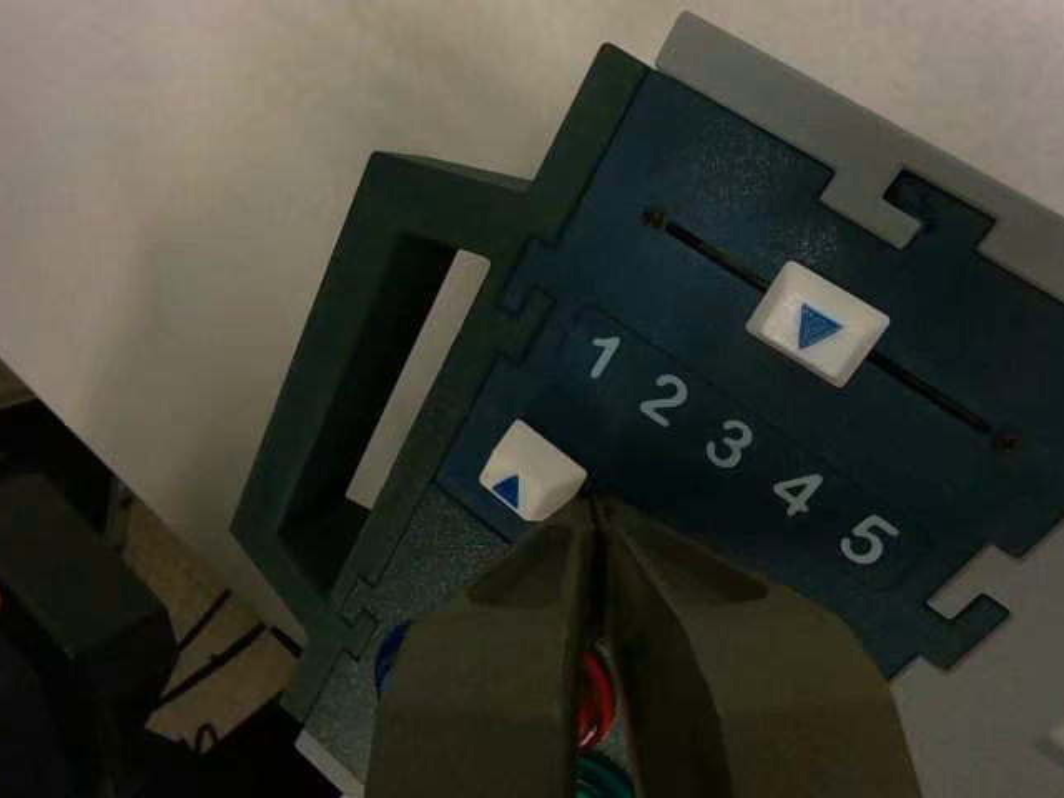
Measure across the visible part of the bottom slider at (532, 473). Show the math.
Actual size ≈ 1.6 cm
Edge pixels: (508, 505), (555, 445)
Size in the image = √((555 - 508)² + (505 - 445)²) = 76 px
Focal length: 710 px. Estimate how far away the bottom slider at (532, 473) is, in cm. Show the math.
Distance = focal length · actual size / size in the image = 710 · 1.6 / 76 = 14.9 cm
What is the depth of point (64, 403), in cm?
36.0
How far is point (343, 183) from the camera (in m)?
0.26
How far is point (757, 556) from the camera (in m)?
0.14
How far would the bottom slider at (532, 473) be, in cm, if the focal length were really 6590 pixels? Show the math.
Distance = focal length · actual size / size in the image = 6590 · 1.6 / 76 = 138.7 cm
